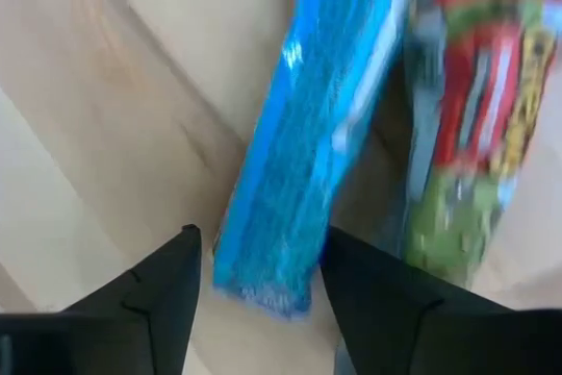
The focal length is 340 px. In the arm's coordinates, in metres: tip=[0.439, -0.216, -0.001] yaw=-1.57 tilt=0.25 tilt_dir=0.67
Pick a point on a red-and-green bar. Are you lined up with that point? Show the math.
Red-and-green bar: at (456, 136)
Spot straight below the gripper: (267, 242)
Error right in the picture: about 0.043 m
Error up in the picture: about 0.034 m
Picture right, in the arm's axes = (cos(yaw), sin(yaw)) = (cos(-1.57), sin(-1.57)) = (0.001, -1.000)
Picture up, in the arm's axes = (-sin(yaw), cos(yaw)) = (1.000, 0.001)
Move = error right * picture right + error up * picture up = 0.043 * (0.001, -1.000) + 0.034 * (1.000, 0.001) = (0.034, -0.043) m
Target = tip + move = (0.439, -0.216) + (0.034, -0.043) = (0.473, -0.259) m
Length of the move = sqrt(0.034^2 + (-0.043)^2) = 0.055 m
Lined up (within 0.02 m)? 0.055 >= 0.02, so no
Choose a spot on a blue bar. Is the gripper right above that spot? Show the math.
Blue bar: at (305, 177)
Spot straight below the gripper: (267, 242)
Error right in the picture: about 0.011 m
Error up in the picture: about 0.023 m
Picture right, in the arm's axes = (cos(yaw), sin(yaw)) = (cos(-1.57), sin(-1.57)) = (0.001, -1.000)
Picture up, in the arm's axes = (-sin(yaw), cos(yaw)) = (1.000, 0.001)
Move = error right * picture right + error up * picture up = 0.011 * (0.001, -1.000) + 0.023 * (1.000, 0.001) = (0.023, -0.011) m
Target = tip + move = (0.439, -0.216) + (0.023, -0.011) = (0.462, -0.227) m
Length of the move = sqrt(0.023^2 + (-0.011)^2) = 0.025 m
Lined up (within 0.02 m)? 0.025 >= 0.02, so no
